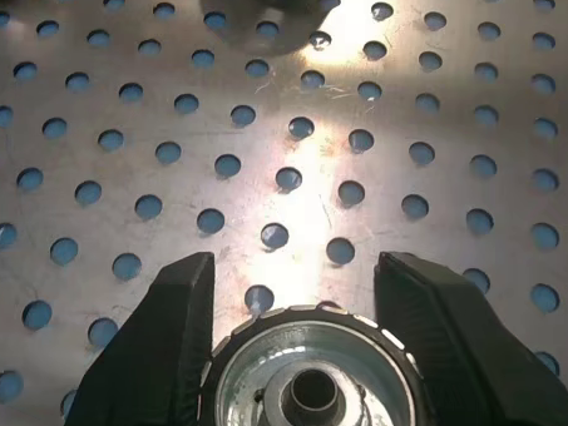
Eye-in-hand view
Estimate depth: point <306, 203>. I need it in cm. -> Roughly 14.6cm
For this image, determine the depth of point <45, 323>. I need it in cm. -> Roughly 12.7cm
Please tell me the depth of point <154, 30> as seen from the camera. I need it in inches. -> Roughly 6.8in
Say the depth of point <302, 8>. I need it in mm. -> Roughly 177mm
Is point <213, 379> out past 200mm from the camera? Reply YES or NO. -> NO
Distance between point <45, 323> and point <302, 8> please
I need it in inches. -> Roughly 5.3in
